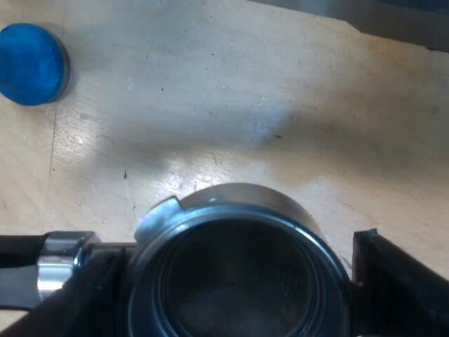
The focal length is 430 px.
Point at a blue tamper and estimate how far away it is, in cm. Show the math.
Location: (31, 63)
Opposite edges: (35, 24), (35, 105)
Span in pixels = 105 - 24 = 81 px
True span ≈ 4.8 cm
Depth = focal length × true span / span in pixels = 430 × 4.8 / 81 = 25.5 cm
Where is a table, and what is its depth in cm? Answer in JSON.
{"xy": [231, 105], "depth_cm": 25.4}
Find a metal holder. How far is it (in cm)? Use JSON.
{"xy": [235, 210], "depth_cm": 10.0}
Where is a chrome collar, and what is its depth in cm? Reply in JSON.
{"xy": [59, 263], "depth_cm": 12.9}
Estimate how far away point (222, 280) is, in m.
0.128
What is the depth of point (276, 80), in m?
0.245
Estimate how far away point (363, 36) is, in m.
0.231
